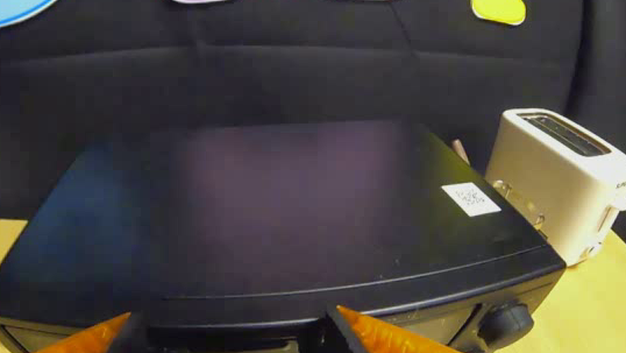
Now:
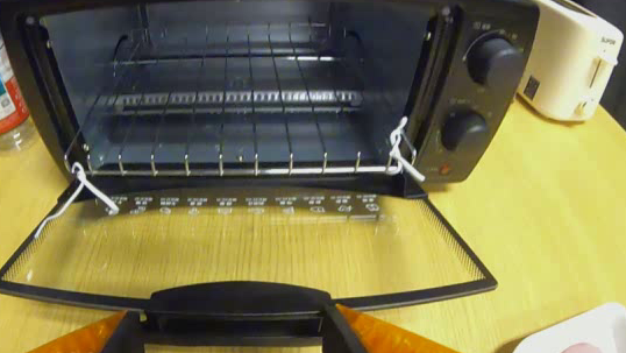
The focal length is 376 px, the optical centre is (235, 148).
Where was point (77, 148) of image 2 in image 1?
out of view
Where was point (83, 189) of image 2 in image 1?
out of view
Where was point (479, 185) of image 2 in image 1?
out of view
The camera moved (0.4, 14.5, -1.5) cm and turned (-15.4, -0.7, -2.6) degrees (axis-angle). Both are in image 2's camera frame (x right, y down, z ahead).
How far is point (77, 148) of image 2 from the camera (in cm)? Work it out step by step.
Match in image 1: out of view, so can't triangulate
Depth by eye ≈ 27.1 cm
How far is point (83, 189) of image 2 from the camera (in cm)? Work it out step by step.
Match in image 1: out of view, so can't triangulate
Depth by eye ≈ 28.9 cm
